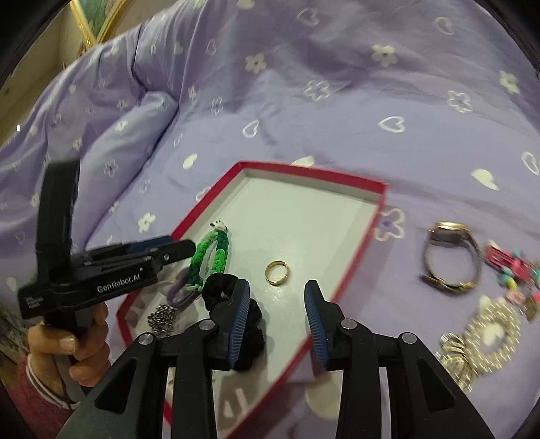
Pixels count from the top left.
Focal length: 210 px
**Question:** Need depth of the point at (318,340) from the camera.
[a] 13.9 cm [b] 8.1 cm
**Answer:** [b] 8.1 cm

**Question:** Need depth of the point at (403,172) from the camera.
[a] 18.9 cm [b] 33.1 cm [c] 57.7 cm
**Answer:** [a] 18.9 cm

**Question:** Need depth of the point at (289,194) from the camera.
[a] 17.4 cm [b] 35.5 cm [c] 24.9 cm
**Answer:** [c] 24.9 cm

**Question:** Need depth of the point at (123,92) from the camera.
[a] 13.9 cm [b] 49.5 cm [c] 32.5 cm [d] 21.3 cm
**Answer:** [b] 49.5 cm

